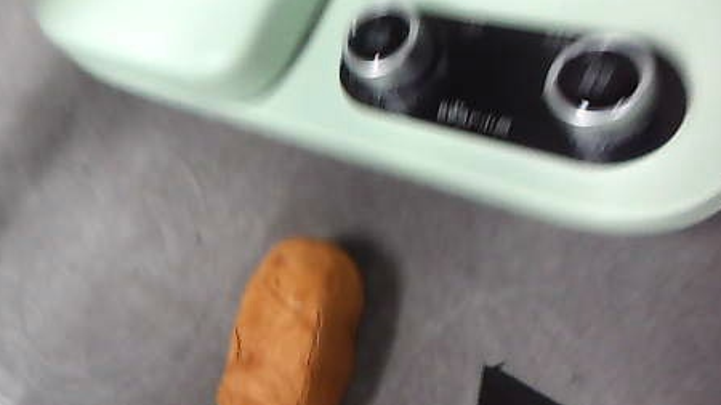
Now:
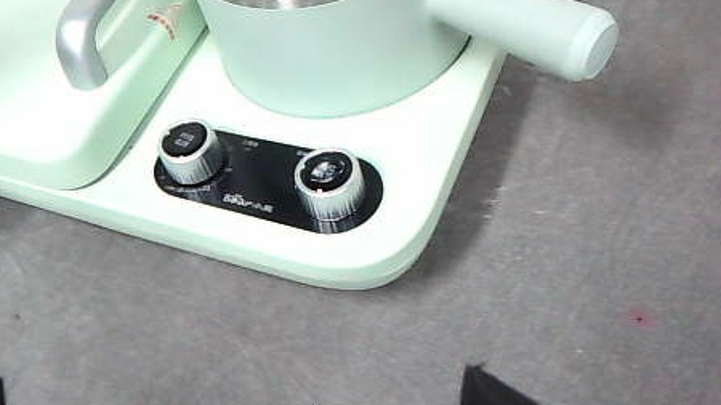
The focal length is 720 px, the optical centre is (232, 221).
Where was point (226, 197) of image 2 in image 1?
[442, 107]
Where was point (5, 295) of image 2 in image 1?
[184, 213]
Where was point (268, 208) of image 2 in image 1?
[504, 123]
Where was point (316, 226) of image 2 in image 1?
[580, 153]
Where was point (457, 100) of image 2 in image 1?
out of view
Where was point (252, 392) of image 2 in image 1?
[485, 352]
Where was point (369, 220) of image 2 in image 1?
[667, 140]
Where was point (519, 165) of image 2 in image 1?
out of view
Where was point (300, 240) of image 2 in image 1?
[554, 171]
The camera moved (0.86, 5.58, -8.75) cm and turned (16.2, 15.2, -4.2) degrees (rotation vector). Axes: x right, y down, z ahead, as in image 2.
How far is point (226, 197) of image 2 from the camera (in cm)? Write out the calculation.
Match in image 1: (442, 107)
Lens distortion: small
With the camera's turn undone = (442, 107) rotated by (-16.2, -15.2, 4.2) degrees = (244, 322)
Parallax in y = 322 − 197 = 125 px
Pixels from centre = 322 − 221 = 101 px
Depth = (focal length × move down − pixels from centre × move ahead) / parallax = (720 × 5.58 − 101 × (-8.75)) / 125 = (4017.6 − (-883.75)) / 125 = 4901.35 / 125 = 39.2 cm
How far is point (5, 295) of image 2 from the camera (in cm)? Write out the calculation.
Match in image 1: (184, 213)
Lens distortion: small
With the camera's turn undone = (184, 213) rotated by (-16.2, -15.2, 4.2) degrees = (-30, 417)
Parallax in y = 417 − 295 = 122 px
Pixels from centre = 417 − 221 = 196 px
Depth = (focal length × move down − pixels from centre × move ahead) / parallax = (720 × 5.58 − 196 × (-8.75)) / 122 = (4017.6 − (-1715)) / 122 = 5732.6 / 122 = 47.0 cm
